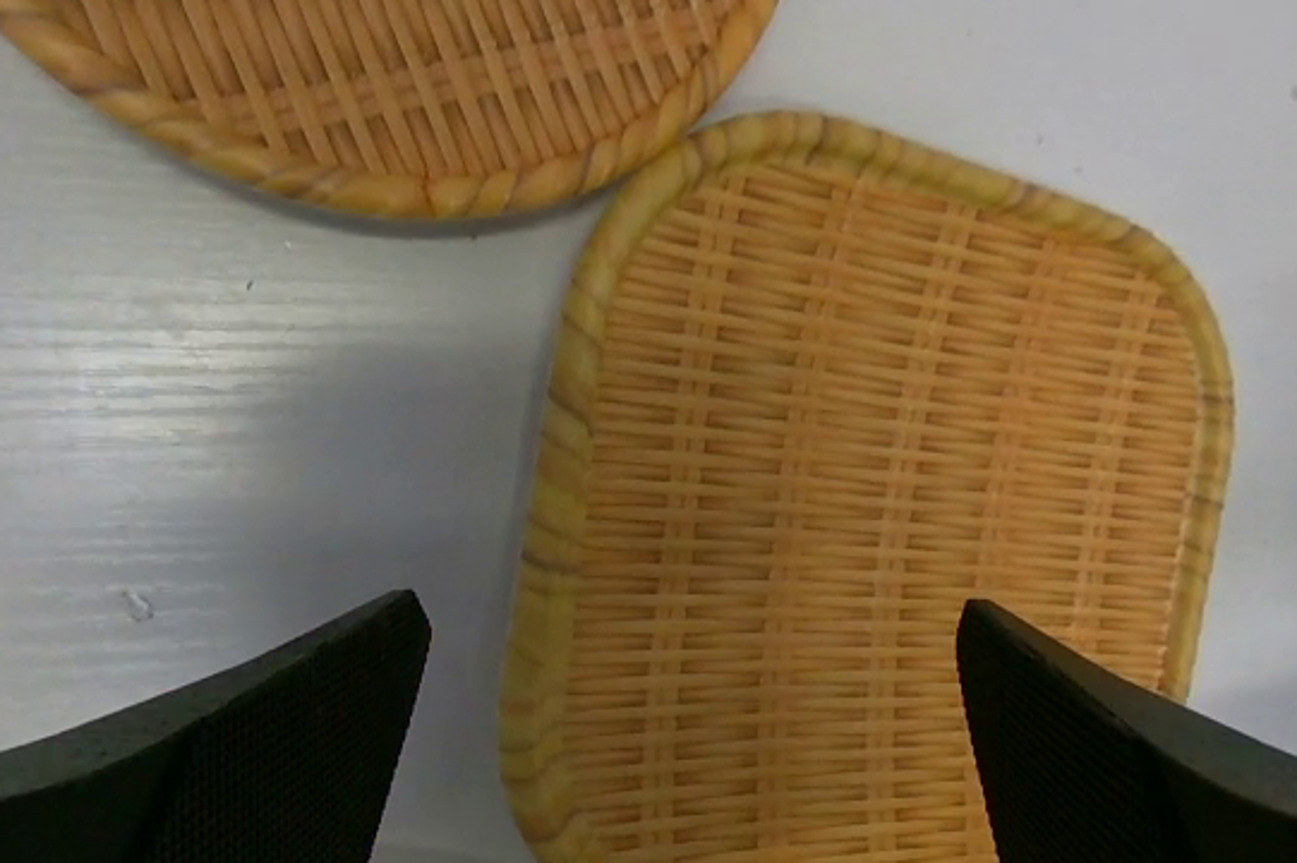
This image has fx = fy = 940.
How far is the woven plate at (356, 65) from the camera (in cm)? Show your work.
Physical size ~ 12.8 cm
Edge pixels: (49, 69), (737, 69)
Size in pixels = 737 - 49 = 688 px
Depth = focal length * physical size / size in pixels = 940 * 12.8 / 688 = 17.5 cm
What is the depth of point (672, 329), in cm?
21.6
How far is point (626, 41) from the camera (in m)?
0.198
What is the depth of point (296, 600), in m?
0.198
